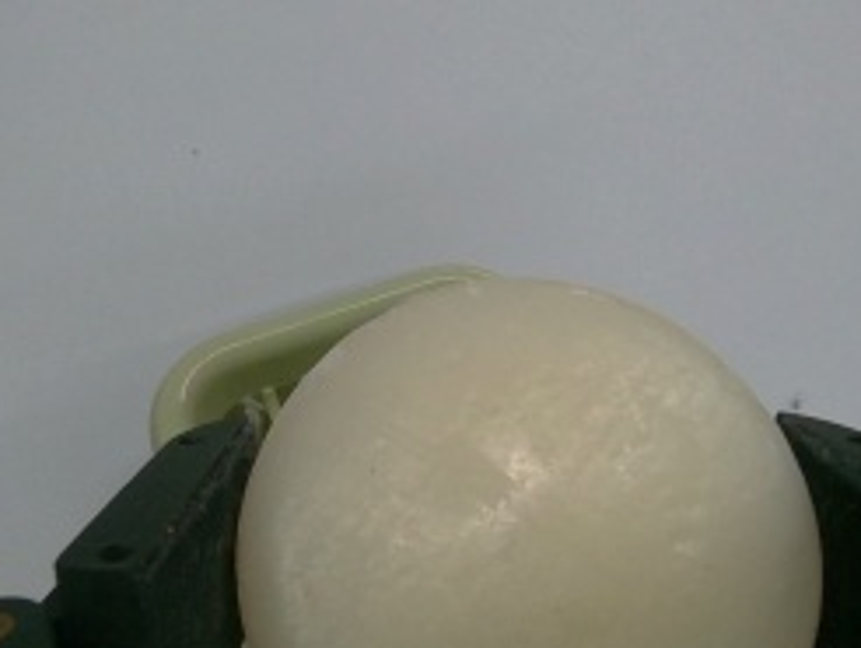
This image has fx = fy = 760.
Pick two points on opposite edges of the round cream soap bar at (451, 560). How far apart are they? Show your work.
True size ≈ 6.0 cm
Edges: (239, 560), (817, 560)
Size in pixels = 817 - 239 = 578 px
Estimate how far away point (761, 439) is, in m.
0.08
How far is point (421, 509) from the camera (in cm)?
7.4
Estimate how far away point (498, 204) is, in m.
0.22
